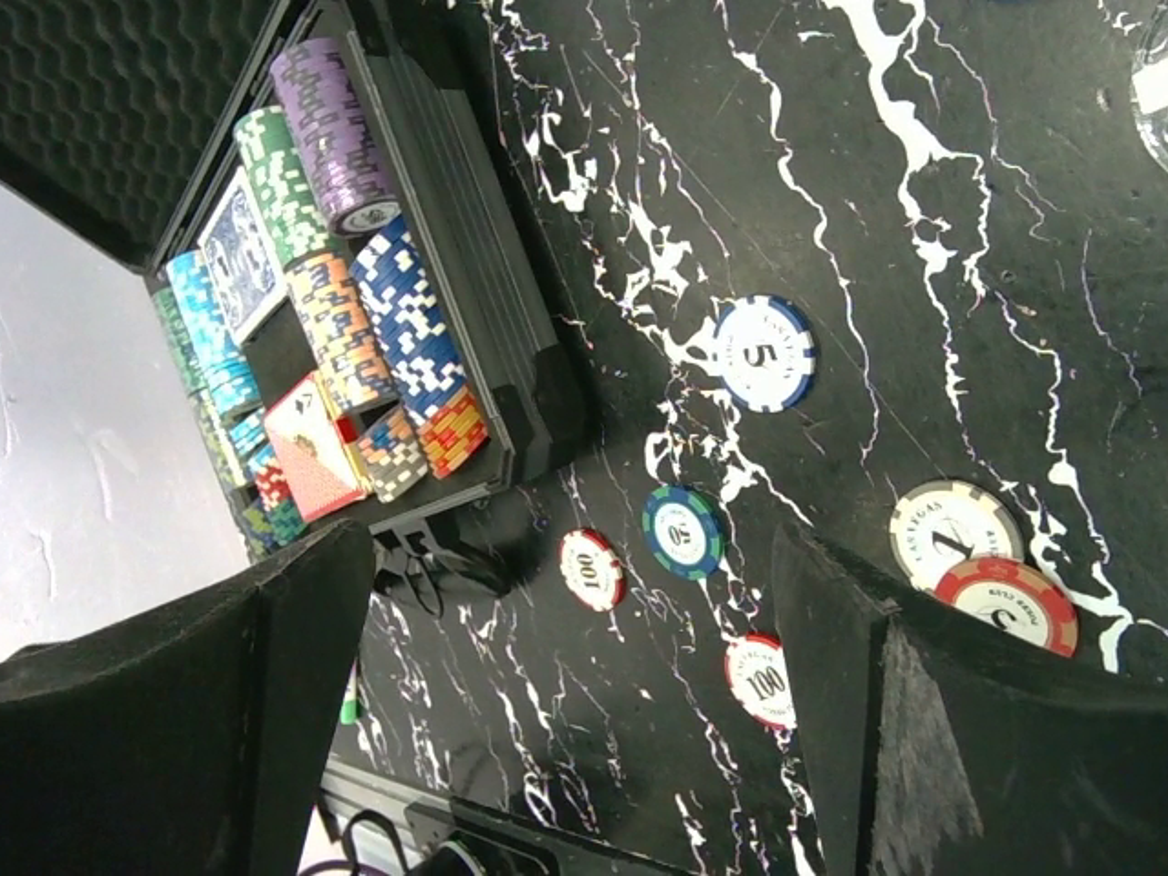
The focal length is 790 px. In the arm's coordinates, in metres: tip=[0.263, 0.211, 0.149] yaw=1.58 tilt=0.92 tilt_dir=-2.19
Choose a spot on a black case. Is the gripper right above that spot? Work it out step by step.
Black case: pixel (83, 95)
Going straight down, the gripper lands at: (905, 386)
Offset right in the image ~ -0.439 m
Offset up in the image ~ 0.089 m
Image right, in the arm's axes = (cos(yaw), sin(yaw)) = (cos(1.58), sin(1.58)) = (-0.009, 1.000)
Image up, in the arm's axes = (-sin(yaw), cos(yaw)) = (-1.000, -0.009)
Move = offset right * image right + offset up * image up = -0.439 * (-0.009, 1.000) + 0.089 * (-1.000, -0.009) = (-0.085, -0.440) m
Target = tip + move = (0.263, 0.211) + (-0.085, -0.440) = (0.178, -0.229) m
Distance to move = sqrt((-0.085)**2 + (-0.440)**2) = 0.448 m
Lined up (within 0.02 m)? 0.448 >= 0.02, so no
